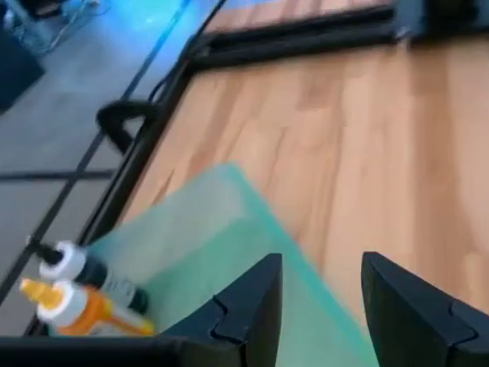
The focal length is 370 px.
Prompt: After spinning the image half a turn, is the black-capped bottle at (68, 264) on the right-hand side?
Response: yes

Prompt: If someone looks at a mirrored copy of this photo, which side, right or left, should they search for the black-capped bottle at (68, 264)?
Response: right

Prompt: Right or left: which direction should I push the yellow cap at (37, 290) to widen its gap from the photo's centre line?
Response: left

